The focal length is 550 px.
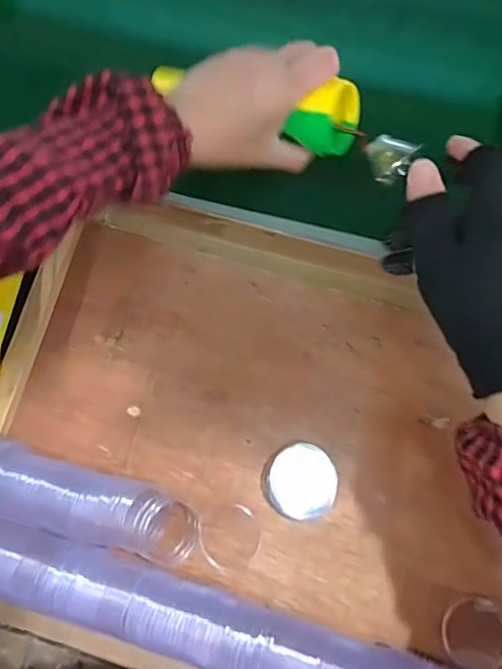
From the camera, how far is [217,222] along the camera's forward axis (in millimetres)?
443

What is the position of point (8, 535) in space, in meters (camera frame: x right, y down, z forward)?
(-0.169, 0.135, 0.398)

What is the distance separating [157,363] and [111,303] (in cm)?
6.4

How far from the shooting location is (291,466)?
1.457 feet

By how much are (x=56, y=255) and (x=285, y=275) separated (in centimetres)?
19.4

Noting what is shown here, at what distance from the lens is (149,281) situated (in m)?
0.462

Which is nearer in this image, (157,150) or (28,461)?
(157,150)

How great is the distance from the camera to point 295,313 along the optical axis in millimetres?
474

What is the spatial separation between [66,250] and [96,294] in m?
0.045

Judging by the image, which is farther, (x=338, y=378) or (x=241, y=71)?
(x=338, y=378)

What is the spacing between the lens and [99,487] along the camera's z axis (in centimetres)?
41.2

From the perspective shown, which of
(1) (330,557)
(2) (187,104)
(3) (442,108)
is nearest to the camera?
(2) (187,104)

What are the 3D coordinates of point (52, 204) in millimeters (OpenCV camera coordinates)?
(-117, -76, 305)

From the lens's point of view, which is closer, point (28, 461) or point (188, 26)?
point (28, 461)

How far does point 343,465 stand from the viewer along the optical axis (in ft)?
1.496

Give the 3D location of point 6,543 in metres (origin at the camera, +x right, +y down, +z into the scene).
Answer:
(-0.170, 0.140, 0.396)

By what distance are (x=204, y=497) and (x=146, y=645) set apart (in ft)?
0.325

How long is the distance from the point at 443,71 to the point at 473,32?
49mm

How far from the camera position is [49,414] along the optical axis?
0.442m

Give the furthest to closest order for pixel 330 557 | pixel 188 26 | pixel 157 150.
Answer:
1. pixel 188 26
2. pixel 330 557
3. pixel 157 150

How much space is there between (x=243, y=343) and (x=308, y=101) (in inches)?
8.05

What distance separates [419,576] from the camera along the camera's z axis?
17.81 inches

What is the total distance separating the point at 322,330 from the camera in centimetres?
47.3
